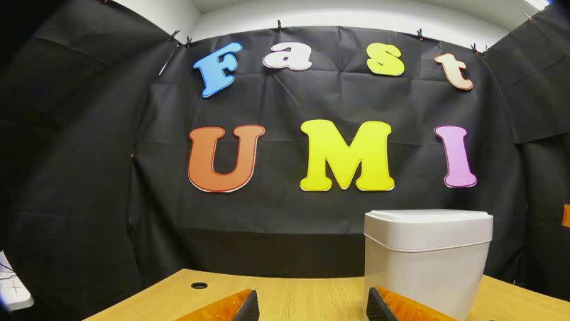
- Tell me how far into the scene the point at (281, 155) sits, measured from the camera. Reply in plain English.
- The point at (281, 155) has a depth from the camera of 78.9 centimetres.
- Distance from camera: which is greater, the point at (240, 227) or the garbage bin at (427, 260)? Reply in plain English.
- Between the garbage bin at (427, 260) and the point at (240, 227), the one that lies farther from the camera is the point at (240, 227).
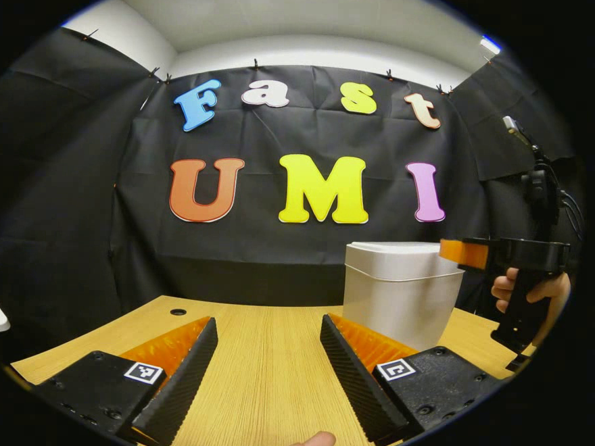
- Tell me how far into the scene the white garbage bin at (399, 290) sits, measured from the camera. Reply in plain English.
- The white garbage bin at (399, 290) has a depth from the camera of 26.2 centimetres.
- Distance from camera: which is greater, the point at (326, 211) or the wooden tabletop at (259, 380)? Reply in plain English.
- Between the wooden tabletop at (259, 380) and the point at (326, 211), the one that lies farther from the camera is the point at (326, 211).
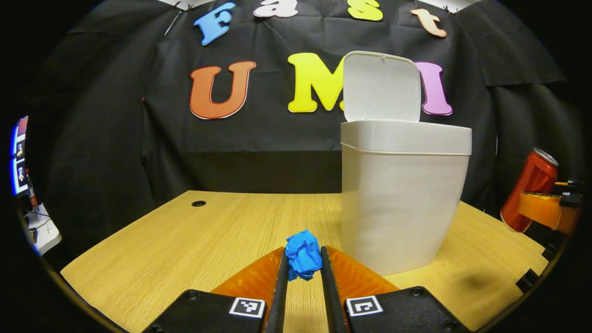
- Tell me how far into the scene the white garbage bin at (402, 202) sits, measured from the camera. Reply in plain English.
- The white garbage bin at (402, 202) has a depth from the camera of 20.5 centimetres.
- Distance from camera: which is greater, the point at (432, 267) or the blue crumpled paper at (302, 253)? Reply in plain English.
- Between the blue crumpled paper at (302, 253) and the point at (432, 267), the one that lies farther from the camera is the point at (432, 267).
